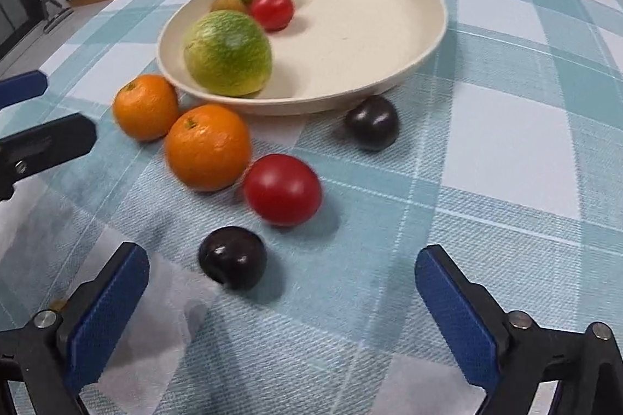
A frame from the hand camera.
Test: the red tomato width greater than 5 centimeters?
no
How far off is the checked tablecloth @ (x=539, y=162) from whoever took this picture in cm?
13.4
Let me check the distance from the checked tablecloth to the red tomato @ (x=283, y=188). Give it in cm.
13.1
